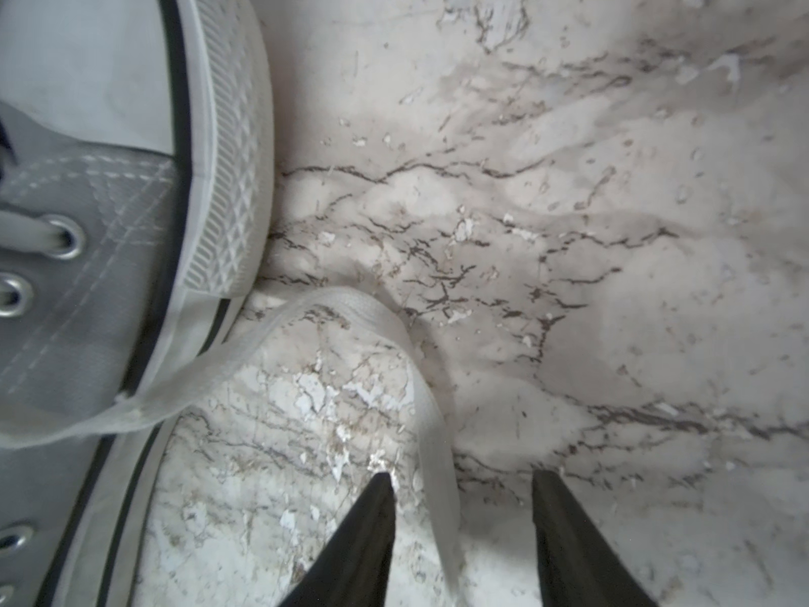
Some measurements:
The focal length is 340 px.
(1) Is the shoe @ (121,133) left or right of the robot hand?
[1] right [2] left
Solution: [2] left
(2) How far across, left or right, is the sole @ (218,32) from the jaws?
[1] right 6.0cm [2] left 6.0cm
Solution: [2] left 6.0cm
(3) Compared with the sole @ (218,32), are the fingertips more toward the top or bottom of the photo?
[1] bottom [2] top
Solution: [1] bottom
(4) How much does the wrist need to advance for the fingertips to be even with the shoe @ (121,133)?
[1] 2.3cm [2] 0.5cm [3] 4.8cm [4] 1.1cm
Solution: [1] 2.3cm
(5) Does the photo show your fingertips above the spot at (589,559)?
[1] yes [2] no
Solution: [1] yes
